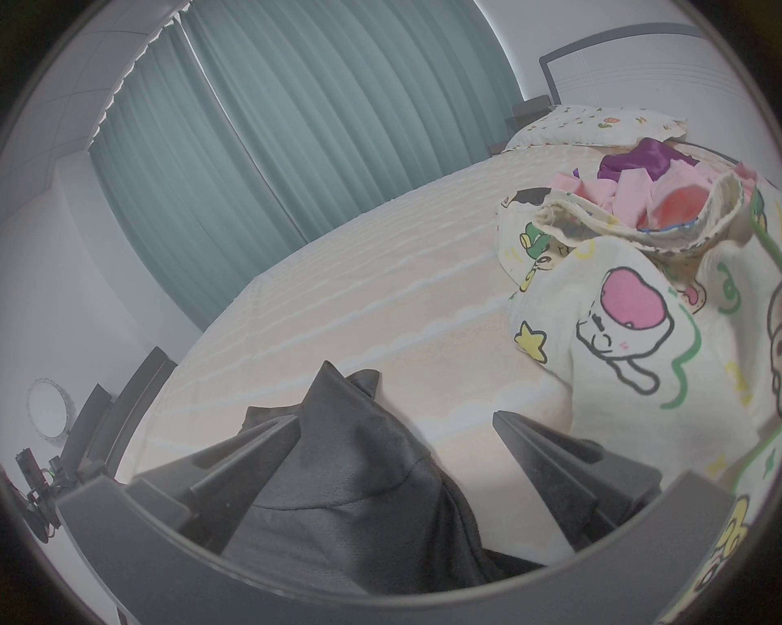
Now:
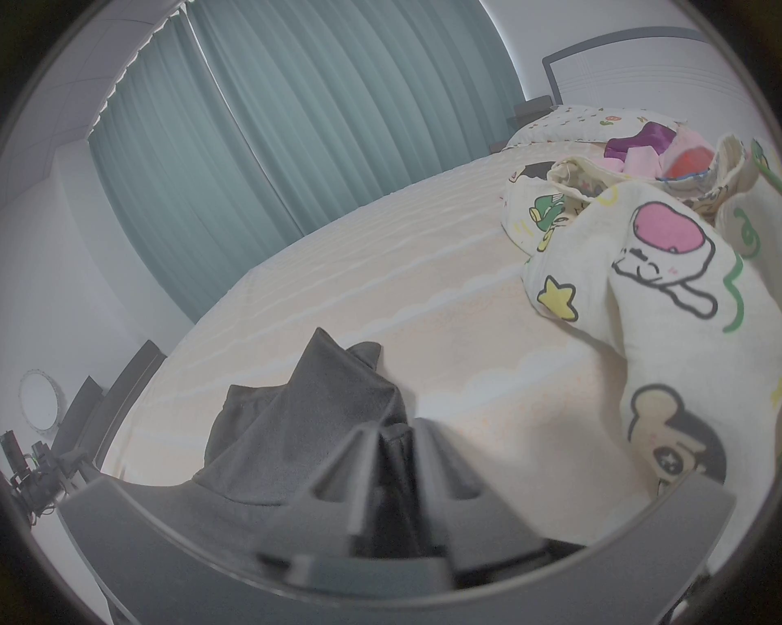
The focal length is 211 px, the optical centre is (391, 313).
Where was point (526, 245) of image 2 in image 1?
[515, 273]
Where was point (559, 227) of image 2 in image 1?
[540, 270]
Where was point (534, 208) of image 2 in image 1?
[525, 234]
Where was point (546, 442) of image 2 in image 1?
[510, 465]
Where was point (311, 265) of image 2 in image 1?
[315, 280]
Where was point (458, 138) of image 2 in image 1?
[457, 141]
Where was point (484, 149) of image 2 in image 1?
[483, 151]
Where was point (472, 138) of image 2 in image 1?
[471, 141]
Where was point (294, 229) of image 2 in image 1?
[296, 234]
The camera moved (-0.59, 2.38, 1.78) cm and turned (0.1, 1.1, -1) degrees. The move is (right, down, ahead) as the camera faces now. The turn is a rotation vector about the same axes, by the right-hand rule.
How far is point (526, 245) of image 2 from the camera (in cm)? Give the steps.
In image 1: (515, 273)
Lens distortion: too large to triangulate
Estimated depth ≈ 15.4 cm
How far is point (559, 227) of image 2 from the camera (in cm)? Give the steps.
In image 1: (540, 270)
Lens distortion: too large to triangulate
Estimated depth ≈ 9.3 cm
